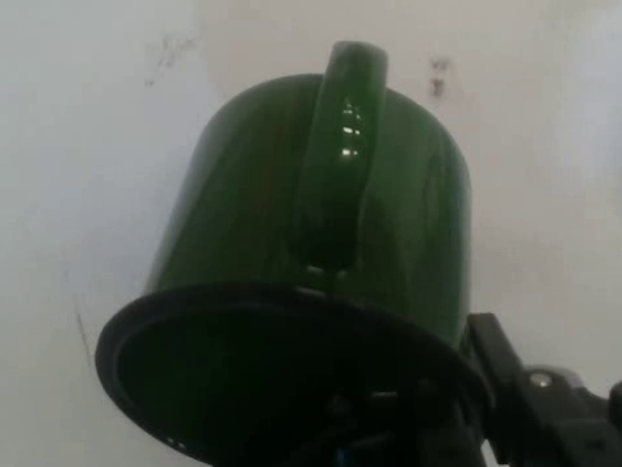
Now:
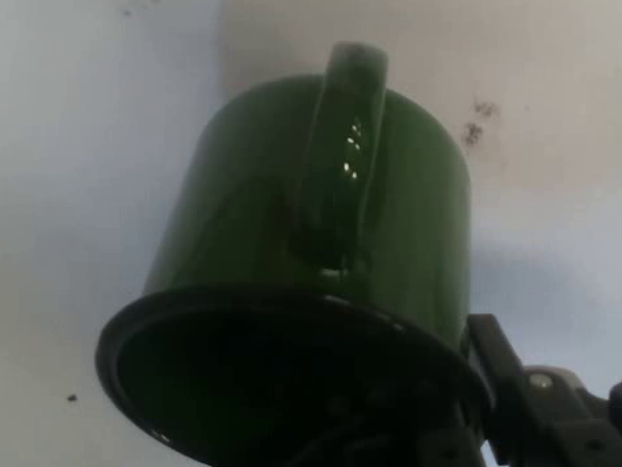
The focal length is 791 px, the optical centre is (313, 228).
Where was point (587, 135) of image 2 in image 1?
[525, 57]
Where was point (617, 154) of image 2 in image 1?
[554, 64]
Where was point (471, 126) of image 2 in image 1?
[434, 81]
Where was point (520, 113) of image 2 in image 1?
[468, 57]
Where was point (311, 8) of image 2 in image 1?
[287, 32]
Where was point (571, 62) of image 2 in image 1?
[493, 5]
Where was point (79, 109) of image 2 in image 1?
[131, 170]
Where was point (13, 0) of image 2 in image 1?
[66, 102]
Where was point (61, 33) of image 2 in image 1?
[105, 115]
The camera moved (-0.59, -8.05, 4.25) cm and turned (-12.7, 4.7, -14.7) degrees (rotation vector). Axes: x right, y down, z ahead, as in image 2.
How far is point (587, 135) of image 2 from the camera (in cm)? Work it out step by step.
In image 1: (525, 57)
Lens distortion: small
With the camera's turn undone = (525, 57) rotated by (12.7, -4.7, 14.7) degrees = (530, -75)
Disparity in y = -75 - 135 = -210 px
Pixels from centre = -75 - 228 = -303 px
Depth = (focal length * move down - pixels from centre * move ahead) / disparity = (791 * (-8.05) - (-303) * 4.25) / (-210) = (-6367.55 - (-1287.75)) / (-210) = -5079.8 / (-210) = 24.2 cm
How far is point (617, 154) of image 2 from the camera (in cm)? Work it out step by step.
In image 1: (554, 64)
Lens distortion: small
With the camera's turn undone = (554, 64) rotated by (12.7, -4.7, 14.7) degrees = (556, -59)
Disparity in y = -59 - 154 = -213 px
Pixels from centre = -59 - 228 = -287 px
Depth = (focal length * move down - pixels from centre * move ahead) / disparity = (791 * (-8.05) - (-287) * 4.25) / (-213) = (-6367.55 - (-1219.75)) / (-213) = -5147.8 / (-213) = 24.2 cm
